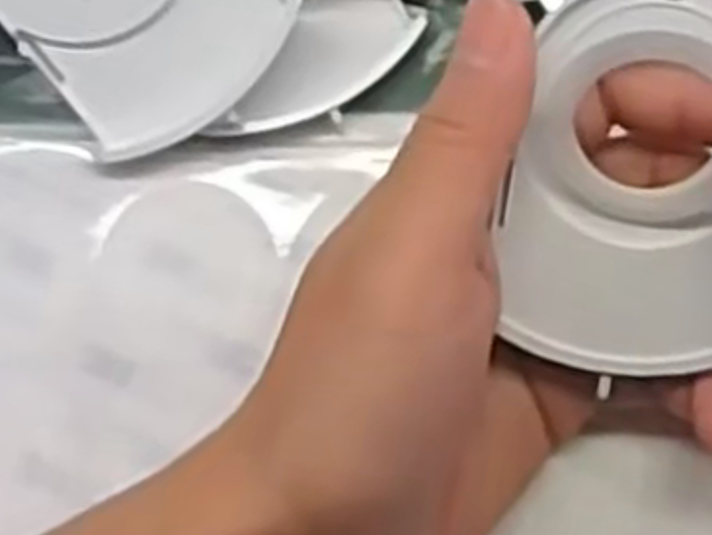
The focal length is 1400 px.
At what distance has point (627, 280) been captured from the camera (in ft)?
0.899

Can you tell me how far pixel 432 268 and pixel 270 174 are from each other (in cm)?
8.3

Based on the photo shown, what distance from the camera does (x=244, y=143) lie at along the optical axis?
1.061 ft

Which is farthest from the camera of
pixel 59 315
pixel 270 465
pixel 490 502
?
pixel 59 315

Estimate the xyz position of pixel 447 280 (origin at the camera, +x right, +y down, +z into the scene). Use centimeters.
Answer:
(1.6, 0.2, 24.6)

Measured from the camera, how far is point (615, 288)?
0.901 feet

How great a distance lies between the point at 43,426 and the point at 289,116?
0.089 metres

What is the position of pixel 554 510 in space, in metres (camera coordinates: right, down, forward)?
(0.043, 0.053, 0.303)

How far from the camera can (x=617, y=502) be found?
30.2cm

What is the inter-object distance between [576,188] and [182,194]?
0.322 ft

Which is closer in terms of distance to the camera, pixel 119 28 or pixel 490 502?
pixel 490 502

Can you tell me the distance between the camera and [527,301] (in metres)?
0.275

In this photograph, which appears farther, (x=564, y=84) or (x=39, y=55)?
(x=39, y=55)

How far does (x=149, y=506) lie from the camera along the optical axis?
26.7cm

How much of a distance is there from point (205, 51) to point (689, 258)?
0.120m

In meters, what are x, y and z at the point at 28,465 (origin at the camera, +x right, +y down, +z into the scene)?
(-0.073, 0.044, 0.317)

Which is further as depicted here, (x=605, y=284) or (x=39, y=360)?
(x=39, y=360)

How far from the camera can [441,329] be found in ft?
0.803

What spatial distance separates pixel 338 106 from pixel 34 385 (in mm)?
94

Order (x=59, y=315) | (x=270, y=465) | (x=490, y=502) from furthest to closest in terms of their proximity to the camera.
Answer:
(x=59, y=315) → (x=490, y=502) → (x=270, y=465)

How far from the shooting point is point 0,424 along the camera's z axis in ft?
1.044

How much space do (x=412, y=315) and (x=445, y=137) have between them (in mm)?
34

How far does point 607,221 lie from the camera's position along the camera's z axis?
271mm
